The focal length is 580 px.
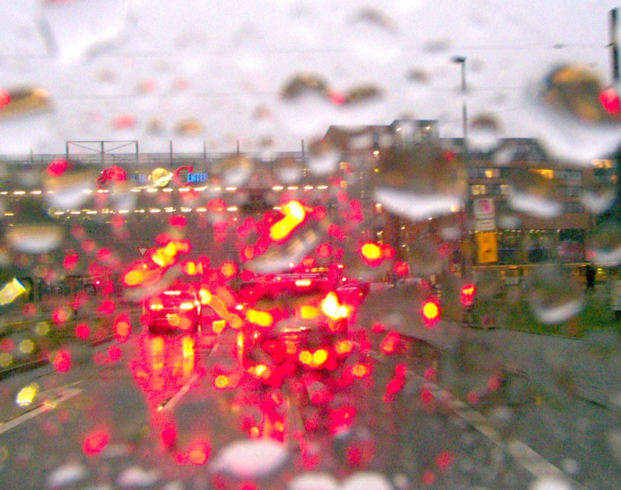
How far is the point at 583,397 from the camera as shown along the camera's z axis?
7335 millimetres

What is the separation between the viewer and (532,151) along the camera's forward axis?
54.0 ft

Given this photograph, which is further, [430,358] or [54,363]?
[430,358]

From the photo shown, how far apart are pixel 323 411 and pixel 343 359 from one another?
1016 millimetres

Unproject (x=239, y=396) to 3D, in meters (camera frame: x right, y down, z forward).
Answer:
(-1.26, 2.70, 10.29)

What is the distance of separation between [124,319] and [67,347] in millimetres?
14845

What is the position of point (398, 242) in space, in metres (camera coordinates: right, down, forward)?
(2.67, -0.04, 17.54)

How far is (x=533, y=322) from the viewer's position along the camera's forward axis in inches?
695

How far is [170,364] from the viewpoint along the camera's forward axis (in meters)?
22.2

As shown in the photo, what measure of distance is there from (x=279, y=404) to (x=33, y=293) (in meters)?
71.9

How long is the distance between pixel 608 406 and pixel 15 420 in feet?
23.4

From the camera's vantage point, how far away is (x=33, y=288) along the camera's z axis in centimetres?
7358

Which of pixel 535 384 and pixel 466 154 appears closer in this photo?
pixel 535 384

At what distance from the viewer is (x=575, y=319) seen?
18.1 meters

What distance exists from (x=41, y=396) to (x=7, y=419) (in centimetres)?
179

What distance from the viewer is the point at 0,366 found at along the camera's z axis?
1149 centimetres

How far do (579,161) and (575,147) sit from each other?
1.32 feet

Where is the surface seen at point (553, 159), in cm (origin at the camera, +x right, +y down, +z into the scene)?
(684, -232, 1634)

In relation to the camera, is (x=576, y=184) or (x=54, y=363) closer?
(x=54, y=363)

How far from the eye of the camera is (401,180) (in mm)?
17428

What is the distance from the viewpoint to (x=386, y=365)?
1077 centimetres

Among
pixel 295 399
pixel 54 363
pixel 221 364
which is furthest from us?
pixel 54 363

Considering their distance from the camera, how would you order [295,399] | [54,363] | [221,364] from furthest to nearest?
[54,363] > [221,364] > [295,399]
